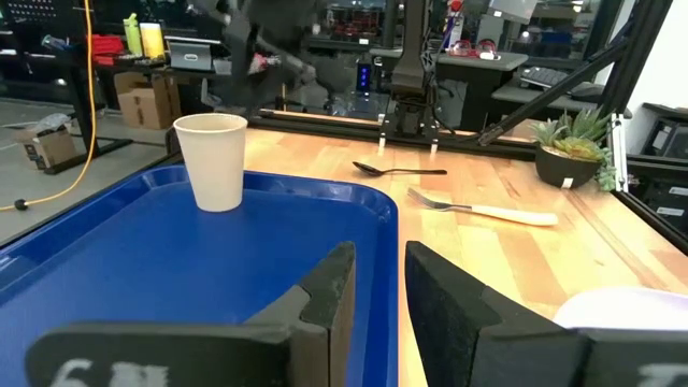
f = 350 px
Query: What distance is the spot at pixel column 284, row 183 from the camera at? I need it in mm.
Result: Maybe 506 millimetres.
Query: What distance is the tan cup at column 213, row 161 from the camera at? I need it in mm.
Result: Maybe 415 millimetres.
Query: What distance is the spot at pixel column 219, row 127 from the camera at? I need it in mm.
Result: Maybe 444 millimetres.
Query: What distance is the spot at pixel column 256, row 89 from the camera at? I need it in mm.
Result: Maybe 383 millimetres.
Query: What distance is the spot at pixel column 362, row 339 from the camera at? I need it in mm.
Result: Maybe 293 millimetres.
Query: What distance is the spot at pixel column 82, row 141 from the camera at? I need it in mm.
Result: Maybe 2769 millimetres.
